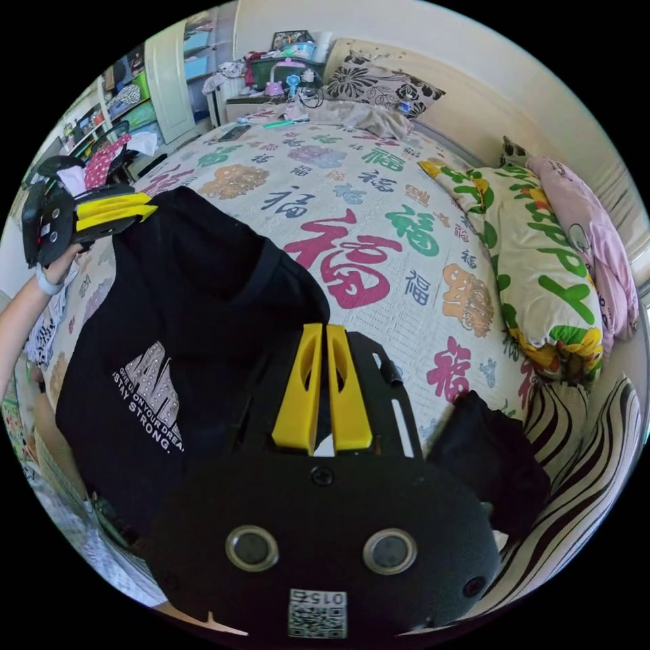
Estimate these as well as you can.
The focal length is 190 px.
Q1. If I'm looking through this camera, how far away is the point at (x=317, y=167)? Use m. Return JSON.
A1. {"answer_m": 0.431}

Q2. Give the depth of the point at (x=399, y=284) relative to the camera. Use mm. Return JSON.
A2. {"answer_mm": 349}

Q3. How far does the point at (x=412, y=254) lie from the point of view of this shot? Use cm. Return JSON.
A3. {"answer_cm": 37.8}

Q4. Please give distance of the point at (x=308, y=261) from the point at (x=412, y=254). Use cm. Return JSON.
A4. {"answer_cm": 23.2}

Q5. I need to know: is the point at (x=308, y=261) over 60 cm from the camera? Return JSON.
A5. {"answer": false}

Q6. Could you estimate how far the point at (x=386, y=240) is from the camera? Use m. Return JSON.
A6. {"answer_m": 0.376}

